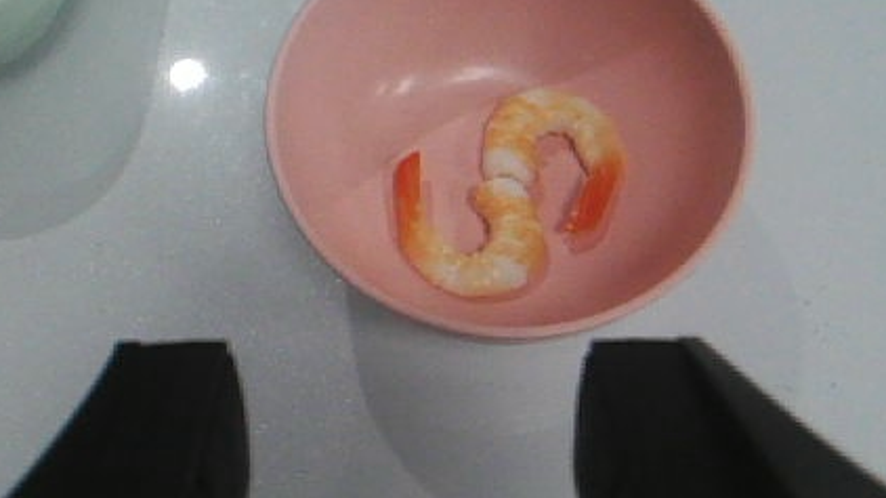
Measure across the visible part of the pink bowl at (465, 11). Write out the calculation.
Physical span ≈ 12.9 cm
Edge pixels: (267, 126), (750, 126)
Span in the image = 750 − 267 = 483 px
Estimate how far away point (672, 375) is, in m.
0.10
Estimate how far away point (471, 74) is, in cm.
33.0
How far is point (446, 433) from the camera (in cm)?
30.0
